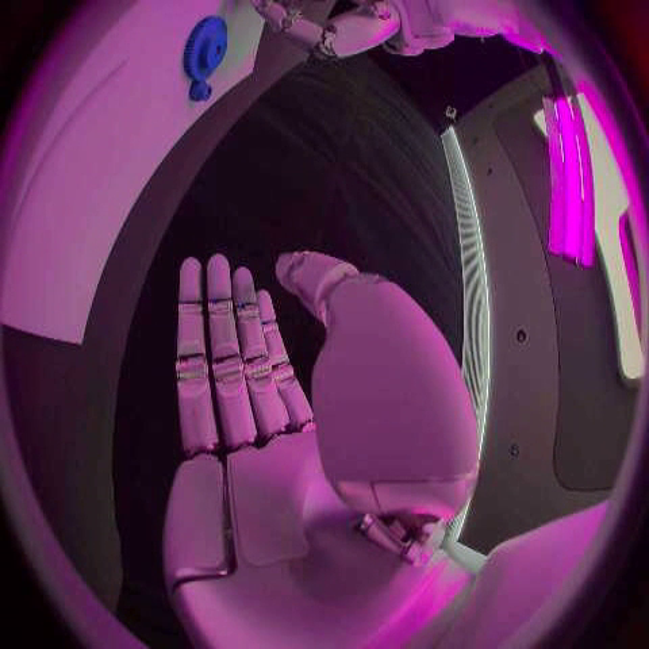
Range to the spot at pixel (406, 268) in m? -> The spot at pixel (406, 268) sits about 0.99 meters away.
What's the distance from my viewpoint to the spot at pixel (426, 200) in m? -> The spot at pixel (426, 200) sits about 1.21 meters away.
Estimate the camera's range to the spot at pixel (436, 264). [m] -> About 1.20 meters from the camera.
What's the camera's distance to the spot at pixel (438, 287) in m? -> Roughly 1.20 meters from the viewpoint.
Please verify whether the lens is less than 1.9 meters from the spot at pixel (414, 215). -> yep
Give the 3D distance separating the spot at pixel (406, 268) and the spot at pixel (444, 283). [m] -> The distance is about 0.55 meters.
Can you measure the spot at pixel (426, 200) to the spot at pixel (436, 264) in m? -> Around 0.44 meters.
